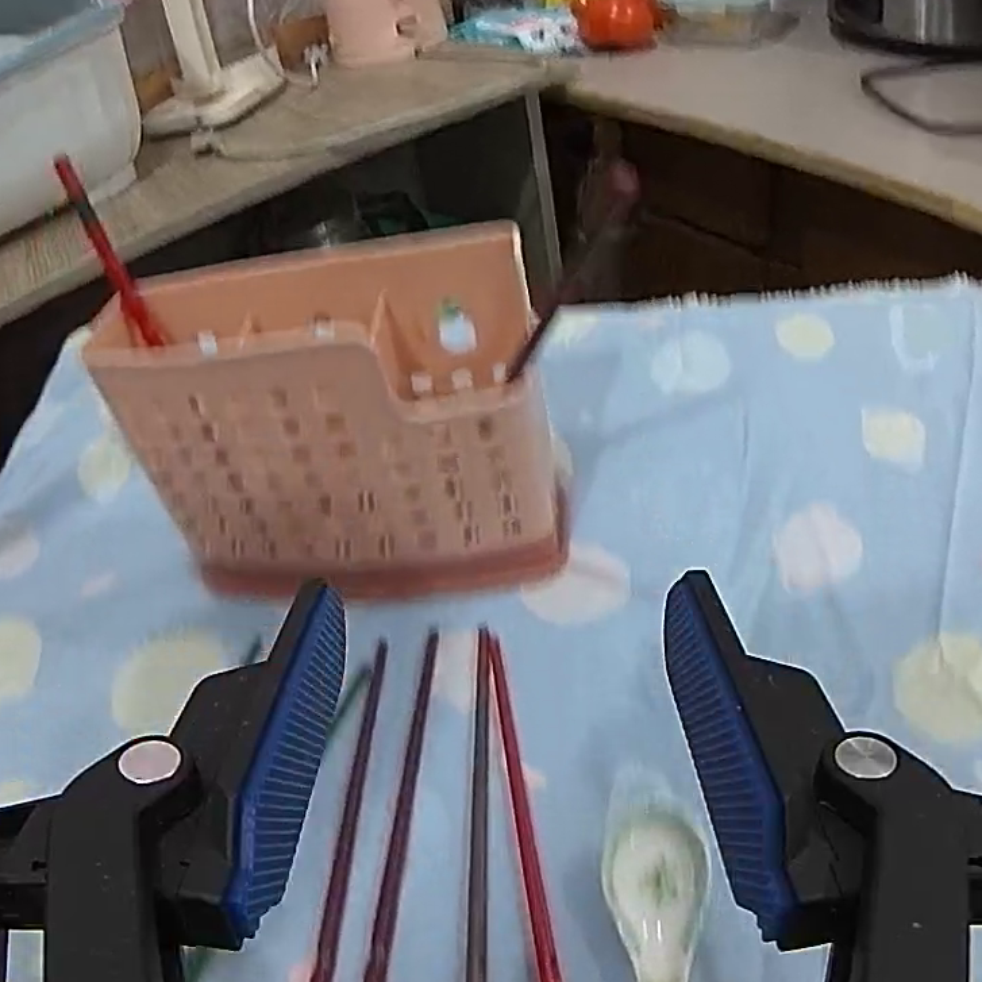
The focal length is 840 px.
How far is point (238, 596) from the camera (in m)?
0.394
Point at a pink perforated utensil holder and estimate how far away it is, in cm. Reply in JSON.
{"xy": [322, 415], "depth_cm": 31.7}
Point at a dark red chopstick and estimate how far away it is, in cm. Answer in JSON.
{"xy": [359, 769], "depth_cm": 30.5}
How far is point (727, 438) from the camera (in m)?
0.415
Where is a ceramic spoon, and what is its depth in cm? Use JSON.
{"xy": [651, 854], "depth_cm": 25.2}
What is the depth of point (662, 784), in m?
0.282
